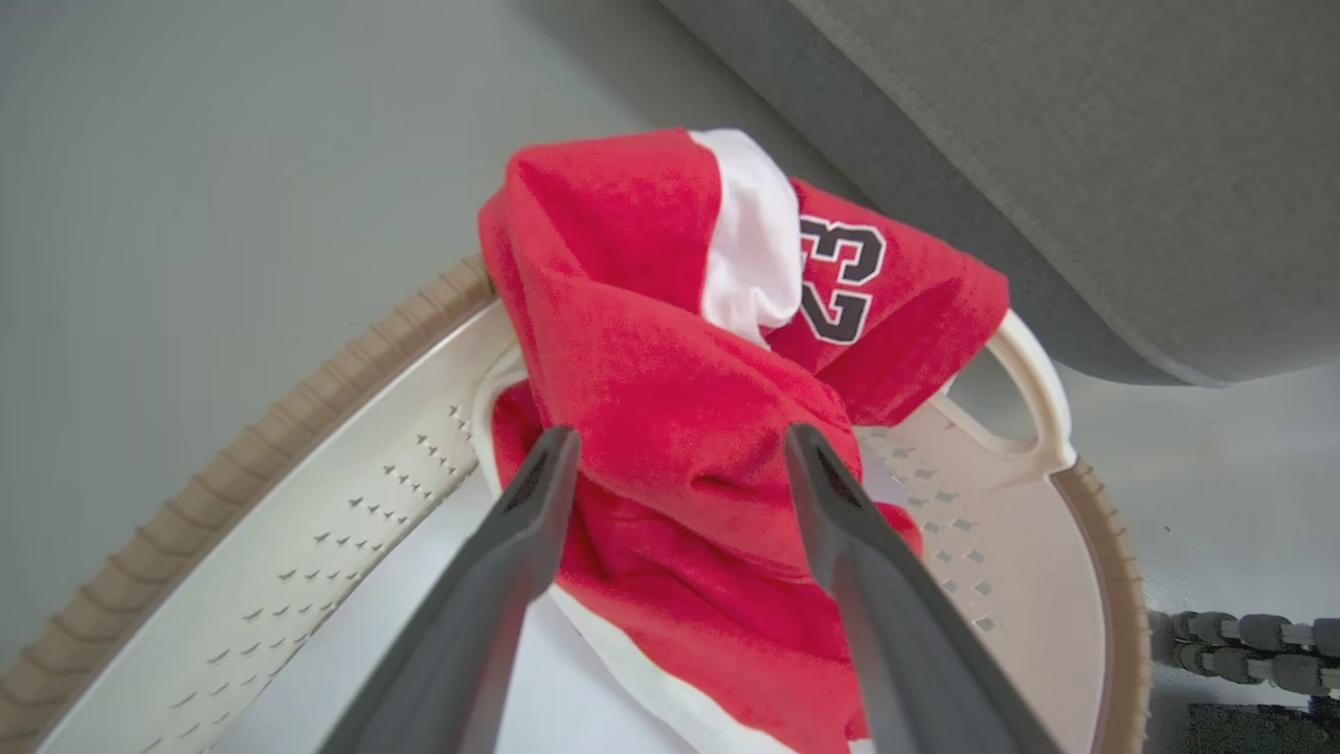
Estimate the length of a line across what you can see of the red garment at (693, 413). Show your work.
Physical size ≈ 14.6 cm
Opposite edges: (623, 631), (774, 167)
Size in pixels = √((774 - 623)² + (631 - 167)²) = 488 px
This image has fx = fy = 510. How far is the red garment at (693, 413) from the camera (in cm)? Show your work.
Depth = focal length · physical size / size in pixels = 510 · 14.6 / 488 = 15.3 cm
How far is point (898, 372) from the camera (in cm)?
13.7
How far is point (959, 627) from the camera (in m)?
0.06
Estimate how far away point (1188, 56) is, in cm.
17.0
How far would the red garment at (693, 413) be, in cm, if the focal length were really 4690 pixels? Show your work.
Depth = focal length · physical size / size in pixels = 4690 · 14.6 / 488 = 140.3 cm
